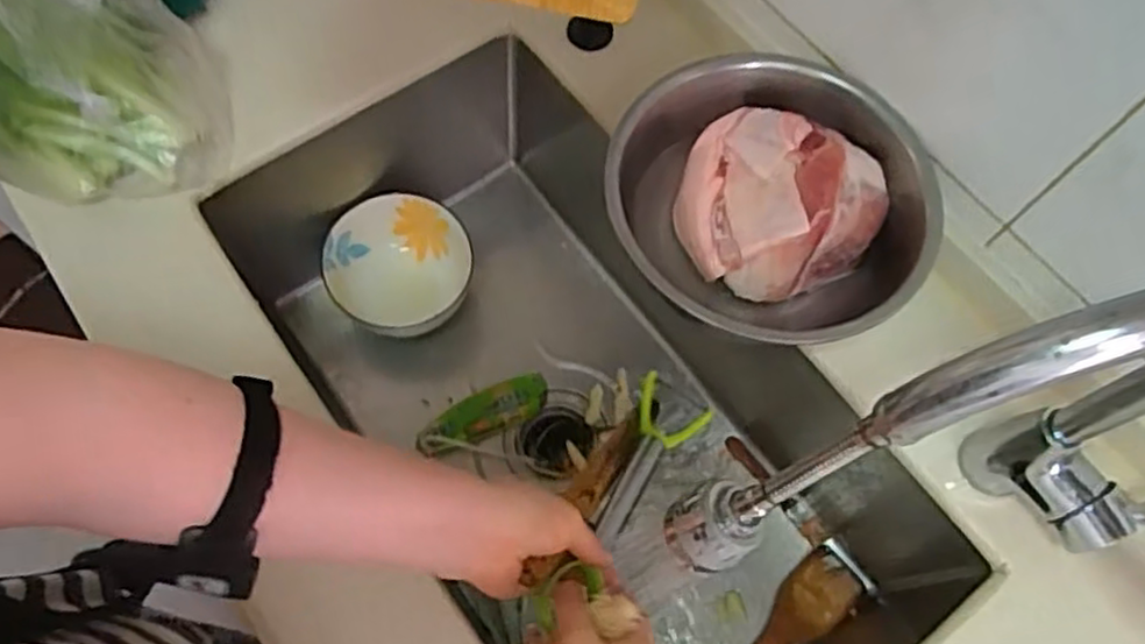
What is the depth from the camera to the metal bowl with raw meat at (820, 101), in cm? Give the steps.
Edge pixels: (604, 200), (942, 200)
True span parallel to the image plane ≈ 26.8 cm
Apparent span = 942 - 604 = 338 px
Focal length ≈ 810 px
Distance = focal length · true span / apparent span = 810 · 26.8 / 338 = 64.2 cm
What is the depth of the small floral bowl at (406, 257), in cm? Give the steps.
Edge pixels: (320, 265), (473, 265)
True span parallel to the image plane ≈ 16.7 cm
Apparent span = 473 - 320 = 153 px
Distance = focal length · true span / apparent span = 810 · 16.7 / 153 = 88.4 cm
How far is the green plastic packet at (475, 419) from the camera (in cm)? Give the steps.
Edge pixels: (416, 446), (548, 386)
True span parallel to the image plane ≈ 15.3 cm
Apparent span = √((548 - 416)² + (446 - 386)²) = 145 px
Distance = focal length · true span / apparent span = 810 · 15.3 / 145 = 85.5 cm
